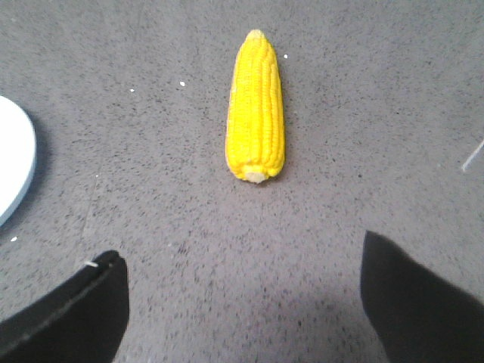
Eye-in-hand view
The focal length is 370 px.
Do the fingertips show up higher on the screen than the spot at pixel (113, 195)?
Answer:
no
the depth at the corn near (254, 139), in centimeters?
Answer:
31
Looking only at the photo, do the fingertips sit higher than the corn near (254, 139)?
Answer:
no
